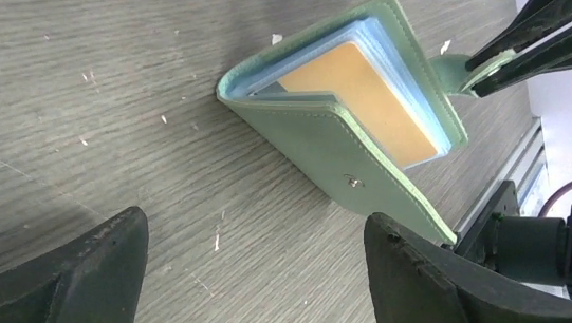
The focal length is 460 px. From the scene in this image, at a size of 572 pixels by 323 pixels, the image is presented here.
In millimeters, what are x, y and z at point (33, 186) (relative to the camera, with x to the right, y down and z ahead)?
(-79, 8, 138)

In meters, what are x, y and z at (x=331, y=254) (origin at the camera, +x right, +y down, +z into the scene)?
(0.025, 0.053, 0.260)

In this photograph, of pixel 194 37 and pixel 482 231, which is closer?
pixel 194 37

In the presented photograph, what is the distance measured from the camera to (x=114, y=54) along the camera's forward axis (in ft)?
0.531

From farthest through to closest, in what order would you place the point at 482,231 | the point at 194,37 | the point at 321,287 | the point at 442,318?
1. the point at 482,231
2. the point at 321,287
3. the point at 194,37
4. the point at 442,318

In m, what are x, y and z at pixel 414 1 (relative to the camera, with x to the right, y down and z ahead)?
(0.101, -0.126, 0.365)

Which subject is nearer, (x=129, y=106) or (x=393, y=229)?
(x=393, y=229)

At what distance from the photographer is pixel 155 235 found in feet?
0.563

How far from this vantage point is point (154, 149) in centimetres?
17.3

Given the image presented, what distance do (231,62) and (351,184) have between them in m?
0.077

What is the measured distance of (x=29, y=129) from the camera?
138 mm

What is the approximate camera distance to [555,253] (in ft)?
1.321

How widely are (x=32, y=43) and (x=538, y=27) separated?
167 millimetres

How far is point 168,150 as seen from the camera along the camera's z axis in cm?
17.8

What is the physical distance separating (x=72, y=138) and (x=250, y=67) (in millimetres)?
79

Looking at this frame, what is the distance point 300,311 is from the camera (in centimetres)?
23.7

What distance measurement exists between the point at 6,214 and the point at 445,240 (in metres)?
0.171

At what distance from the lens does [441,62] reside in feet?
0.620

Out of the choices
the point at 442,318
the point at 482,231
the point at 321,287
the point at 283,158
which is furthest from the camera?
the point at 482,231

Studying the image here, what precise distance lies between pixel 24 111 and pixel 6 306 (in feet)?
0.287

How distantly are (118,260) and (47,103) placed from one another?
0.061m

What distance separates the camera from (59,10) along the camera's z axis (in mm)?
147

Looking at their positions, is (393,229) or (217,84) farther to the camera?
(217,84)
